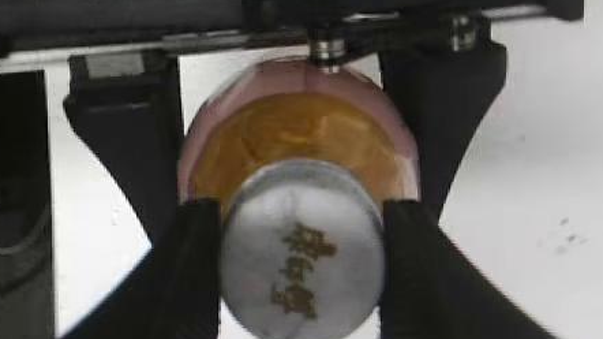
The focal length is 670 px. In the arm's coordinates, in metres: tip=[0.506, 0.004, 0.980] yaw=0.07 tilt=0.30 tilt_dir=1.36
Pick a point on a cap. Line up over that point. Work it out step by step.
Cap: pixel (302, 267)
Spot straight below the gripper: (303, 253)
Offset right in the image ~ -0.001 m
Offset up in the image ~ 0.000 m
Image right, in the arm's axes = (cos(yaw), sin(yaw)) = (cos(0.07), sin(0.07)) = (0.998, 0.070)
Image up, in the arm's axes = (-sin(yaw), cos(yaw)) = (-0.070, 0.998)
Move = offset right * image right + offset up * image up = -0.001 * (0.998, 0.070) + 0.000 * (-0.070, 0.998) = (-0.001, 0.000) m
Goal = tip + move = (0.506, 0.004) + (-0.001, 0.000) = (0.505, 0.004) m
Distance to move = sqrt((-0.001)**2 + 0.000**2) = 0.001 m
Lined up before the move (within 0.02 m)? 0.001 < 0.02, so yes
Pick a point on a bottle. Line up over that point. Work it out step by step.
Bottle: pixel (299, 148)
Spot straight below the gripper: (303, 253)
Offset right in the image ~ 0.002 m
Offset up in the image ~ 0.015 m
Image right, in the arm's axes = (cos(yaw), sin(yaw)) = (cos(0.07), sin(0.07)) = (0.998, 0.070)
Image up, in the arm's axes = (-sin(yaw), cos(yaw)) = (-0.070, 0.998)
Move = offset right * image right + offset up * image up = 0.002 * (0.998, 0.070) + 0.015 * (-0.070, 0.998) = (0.001, 0.015) m
Goal = tip + move = (0.506, 0.004) + (0.001, 0.015) = (0.507, 0.019) m
Distance to move = sqrt(0.001**2 + 0.015**2) = 0.015 m
Lined up before the move (within 0.02 m)? 0.015 < 0.02, so yes
